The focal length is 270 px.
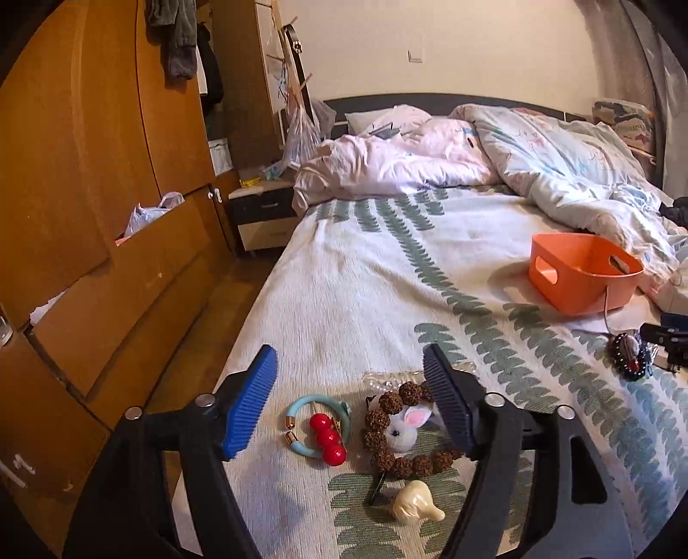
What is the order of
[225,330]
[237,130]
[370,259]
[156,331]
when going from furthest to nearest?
[237,130] > [225,330] > [156,331] > [370,259]

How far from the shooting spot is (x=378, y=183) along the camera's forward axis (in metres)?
0.76

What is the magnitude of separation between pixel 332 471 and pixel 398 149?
89.4 cm

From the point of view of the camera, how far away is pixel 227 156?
150.5 centimetres

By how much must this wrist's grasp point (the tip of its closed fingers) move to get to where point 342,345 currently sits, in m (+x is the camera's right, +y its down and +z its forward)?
(-0.003, 0.041, 0.169)

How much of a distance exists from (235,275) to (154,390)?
2.698 feet

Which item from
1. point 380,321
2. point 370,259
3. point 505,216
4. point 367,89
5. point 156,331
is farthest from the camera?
point 367,89

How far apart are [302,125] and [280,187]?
1.165 ft

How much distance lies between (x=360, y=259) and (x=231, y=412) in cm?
40.8

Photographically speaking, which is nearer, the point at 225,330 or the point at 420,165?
the point at 420,165

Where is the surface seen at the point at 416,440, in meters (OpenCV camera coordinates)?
(0.063, 0.142, 0.198)

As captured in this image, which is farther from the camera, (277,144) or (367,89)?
(277,144)

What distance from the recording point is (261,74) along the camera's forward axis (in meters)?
1.17

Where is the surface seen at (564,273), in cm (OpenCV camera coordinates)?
(27.0, -0.9, 24.6)

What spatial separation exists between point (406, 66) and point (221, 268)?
5.426 feet

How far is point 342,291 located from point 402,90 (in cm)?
148.5

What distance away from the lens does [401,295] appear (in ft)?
1.23

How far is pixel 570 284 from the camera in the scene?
23.9cm

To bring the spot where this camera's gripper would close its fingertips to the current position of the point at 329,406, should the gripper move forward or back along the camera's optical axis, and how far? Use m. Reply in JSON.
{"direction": "forward", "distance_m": 0.102}

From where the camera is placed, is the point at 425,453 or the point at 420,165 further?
the point at 420,165

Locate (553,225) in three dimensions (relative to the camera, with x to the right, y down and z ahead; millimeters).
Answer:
(522, -137, 508)

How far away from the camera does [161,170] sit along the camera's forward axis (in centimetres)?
88.9

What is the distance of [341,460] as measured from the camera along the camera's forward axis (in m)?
0.17

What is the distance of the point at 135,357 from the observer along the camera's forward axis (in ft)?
1.97

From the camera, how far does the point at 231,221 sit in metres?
1.47

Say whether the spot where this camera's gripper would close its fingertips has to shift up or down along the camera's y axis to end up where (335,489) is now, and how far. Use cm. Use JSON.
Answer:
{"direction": "down", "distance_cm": 13.1}

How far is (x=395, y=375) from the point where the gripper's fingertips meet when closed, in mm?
103
